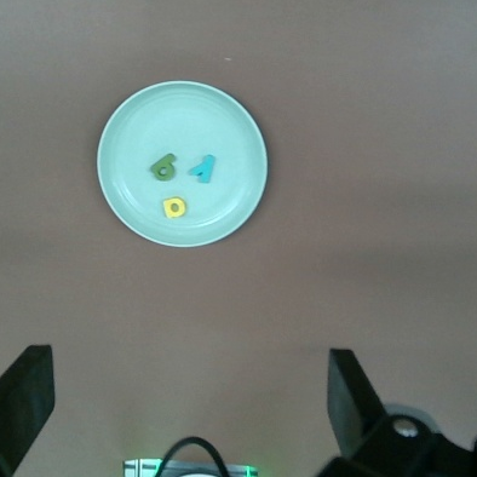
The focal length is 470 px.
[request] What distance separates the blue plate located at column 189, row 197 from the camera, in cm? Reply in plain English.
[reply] 57.8 cm from the camera.
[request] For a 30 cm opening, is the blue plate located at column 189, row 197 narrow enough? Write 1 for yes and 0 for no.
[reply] 1
